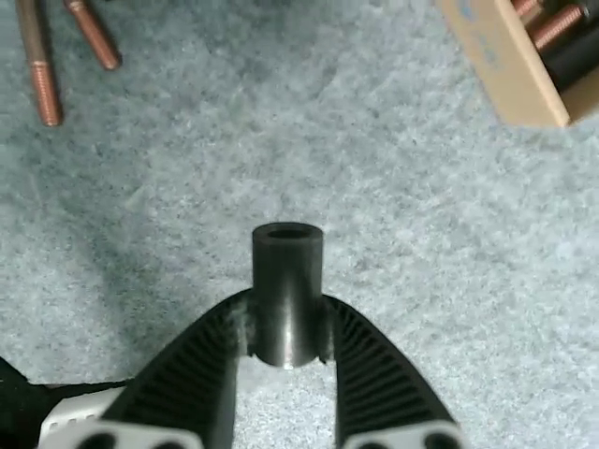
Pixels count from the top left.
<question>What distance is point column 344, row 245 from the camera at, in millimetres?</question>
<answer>Approx. 240 mm.</answer>
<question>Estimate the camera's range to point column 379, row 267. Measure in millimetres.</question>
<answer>Approx. 245 mm.</answer>
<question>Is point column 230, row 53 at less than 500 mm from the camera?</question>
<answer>Yes.</answer>
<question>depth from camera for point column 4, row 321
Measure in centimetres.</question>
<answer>Approx. 24.1 cm.</answer>
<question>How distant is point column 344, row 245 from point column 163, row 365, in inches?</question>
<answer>Approx. 6.3 in.</answer>
